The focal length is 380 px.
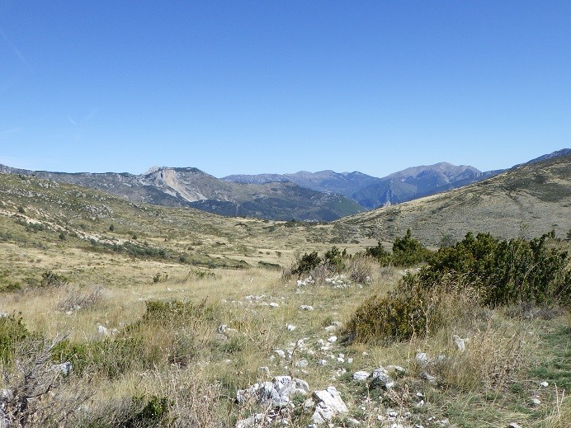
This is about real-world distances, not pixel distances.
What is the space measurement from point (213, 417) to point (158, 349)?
7.60 ft

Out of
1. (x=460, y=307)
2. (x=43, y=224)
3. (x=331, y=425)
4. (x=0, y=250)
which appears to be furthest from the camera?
(x=43, y=224)

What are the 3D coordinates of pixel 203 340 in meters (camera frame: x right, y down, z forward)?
(-1.11, 1.74, 5.25)

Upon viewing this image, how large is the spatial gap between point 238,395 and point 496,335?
2923 millimetres

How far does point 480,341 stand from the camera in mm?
3988

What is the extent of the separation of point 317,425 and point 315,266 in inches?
376

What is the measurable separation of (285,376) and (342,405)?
25.5 inches

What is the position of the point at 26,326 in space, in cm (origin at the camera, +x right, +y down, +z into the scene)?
(-438, 193, 669)

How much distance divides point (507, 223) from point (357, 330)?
61684 mm

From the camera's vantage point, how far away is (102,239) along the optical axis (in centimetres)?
4662

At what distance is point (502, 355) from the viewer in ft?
12.4

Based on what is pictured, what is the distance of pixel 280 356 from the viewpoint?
4.81m

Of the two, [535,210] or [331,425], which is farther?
[535,210]

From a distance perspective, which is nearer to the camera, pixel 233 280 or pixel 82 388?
pixel 82 388

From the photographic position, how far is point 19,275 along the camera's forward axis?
875 inches

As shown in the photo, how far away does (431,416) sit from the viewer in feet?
10.7

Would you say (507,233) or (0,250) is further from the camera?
(507,233)

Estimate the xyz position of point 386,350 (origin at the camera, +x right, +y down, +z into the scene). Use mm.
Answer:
(1288, 1738, 4733)

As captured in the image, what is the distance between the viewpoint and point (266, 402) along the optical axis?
3.40 m

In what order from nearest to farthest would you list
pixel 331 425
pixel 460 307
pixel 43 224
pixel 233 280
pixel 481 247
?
pixel 331 425, pixel 460 307, pixel 481 247, pixel 233 280, pixel 43 224

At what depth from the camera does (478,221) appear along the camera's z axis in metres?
61.3

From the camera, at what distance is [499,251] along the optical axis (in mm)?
7375

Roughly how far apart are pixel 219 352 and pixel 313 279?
6.21 metres
